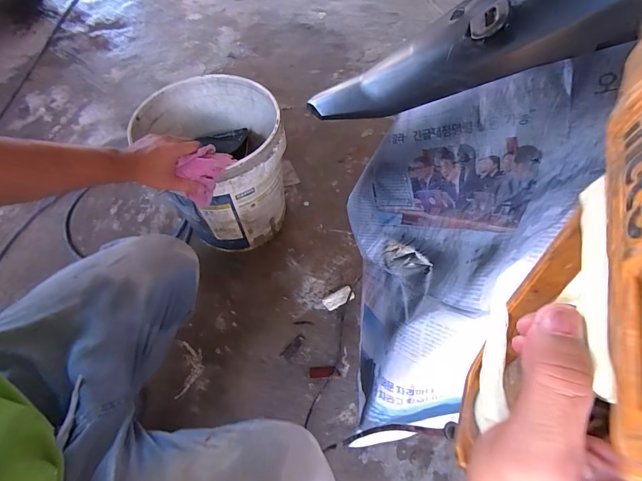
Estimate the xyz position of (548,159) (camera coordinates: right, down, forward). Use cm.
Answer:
(24.0, -8.5, 36.4)

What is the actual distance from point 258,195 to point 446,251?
0.46 m

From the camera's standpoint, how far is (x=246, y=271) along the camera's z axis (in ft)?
2.99

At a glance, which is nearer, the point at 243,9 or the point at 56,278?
the point at 56,278

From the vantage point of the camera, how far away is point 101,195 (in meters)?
1.05

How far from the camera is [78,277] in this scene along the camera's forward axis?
51.2 cm

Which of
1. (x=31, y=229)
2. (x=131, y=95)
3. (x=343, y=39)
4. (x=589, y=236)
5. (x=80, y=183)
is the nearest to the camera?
(x=589, y=236)

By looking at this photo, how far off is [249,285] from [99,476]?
21.30 inches

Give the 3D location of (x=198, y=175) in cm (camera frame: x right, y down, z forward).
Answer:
(-21.8, -11.5, 61.4)

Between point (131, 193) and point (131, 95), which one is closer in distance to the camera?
point (131, 193)

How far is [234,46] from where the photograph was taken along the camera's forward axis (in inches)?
60.98

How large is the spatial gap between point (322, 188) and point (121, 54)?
119.2 cm

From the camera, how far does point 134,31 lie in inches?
63.19

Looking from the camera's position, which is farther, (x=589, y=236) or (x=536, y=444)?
(x=589, y=236)

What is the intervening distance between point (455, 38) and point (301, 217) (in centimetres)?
70.7

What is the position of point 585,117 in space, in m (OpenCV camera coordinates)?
(0.259, -0.120, 0.338)

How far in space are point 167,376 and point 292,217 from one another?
50.8 cm

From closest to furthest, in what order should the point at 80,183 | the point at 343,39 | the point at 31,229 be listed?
the point at 80,183 < the point at 31,229 < the point at 343,39

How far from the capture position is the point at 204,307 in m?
0.85

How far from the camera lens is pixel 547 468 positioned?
11.6 centimetres

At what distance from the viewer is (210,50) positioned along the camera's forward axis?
1527 mm

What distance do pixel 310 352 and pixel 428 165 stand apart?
20.01 inches

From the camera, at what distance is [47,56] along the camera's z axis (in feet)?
5.01
